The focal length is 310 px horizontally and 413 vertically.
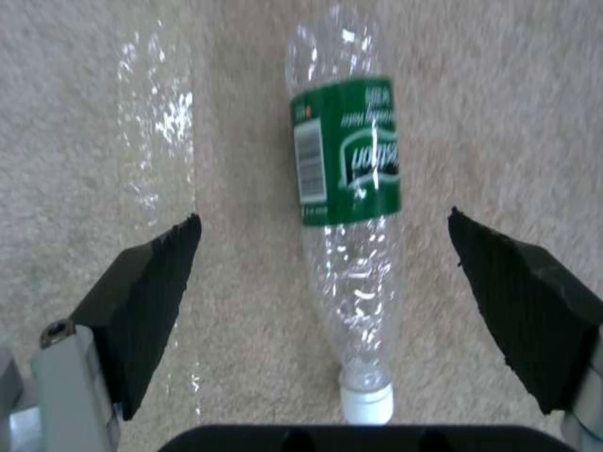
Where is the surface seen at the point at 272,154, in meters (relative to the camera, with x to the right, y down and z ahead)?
(-0.019, -0.033, 0.193)

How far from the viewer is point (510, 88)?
0.258 meters

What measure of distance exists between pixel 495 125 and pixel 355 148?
169 mm

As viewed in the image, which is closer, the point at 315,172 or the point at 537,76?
the point at 315,172

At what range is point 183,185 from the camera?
0.576 ft

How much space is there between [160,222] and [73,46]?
0.083 meters

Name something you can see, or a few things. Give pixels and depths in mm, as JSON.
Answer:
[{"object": "carpet", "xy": [516, 113], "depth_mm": 259}, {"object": "bottle", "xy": [347, 207], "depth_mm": 154}]

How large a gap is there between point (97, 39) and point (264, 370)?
16.8cm

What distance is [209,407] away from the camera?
172 mm

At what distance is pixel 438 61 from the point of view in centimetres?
23.7

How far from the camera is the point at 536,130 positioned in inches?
10.44

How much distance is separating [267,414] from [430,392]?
117 millimetres

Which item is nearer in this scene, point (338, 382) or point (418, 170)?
point (338, 382)

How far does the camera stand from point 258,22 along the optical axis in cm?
19.5

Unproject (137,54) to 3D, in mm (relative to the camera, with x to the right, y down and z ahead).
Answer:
(-94, -72, 173)

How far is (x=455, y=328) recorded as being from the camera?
226 millimetres

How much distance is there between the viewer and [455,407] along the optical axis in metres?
0.222

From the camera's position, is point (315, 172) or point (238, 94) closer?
point (315, 172)
